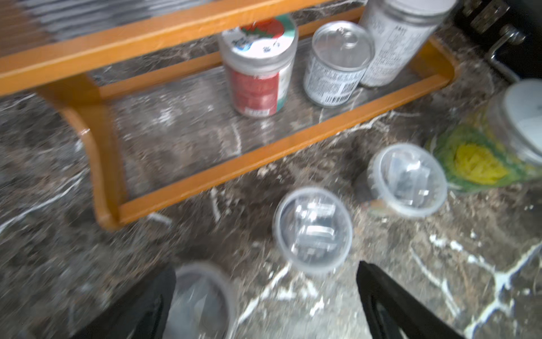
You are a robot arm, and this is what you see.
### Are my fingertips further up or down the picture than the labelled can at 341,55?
Down

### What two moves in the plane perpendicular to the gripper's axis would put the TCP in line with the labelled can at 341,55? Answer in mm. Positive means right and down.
(88, -94)

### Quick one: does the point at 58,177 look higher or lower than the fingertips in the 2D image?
Higher

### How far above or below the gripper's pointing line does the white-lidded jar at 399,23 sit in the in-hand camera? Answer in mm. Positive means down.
-123

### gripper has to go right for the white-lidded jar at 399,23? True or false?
True

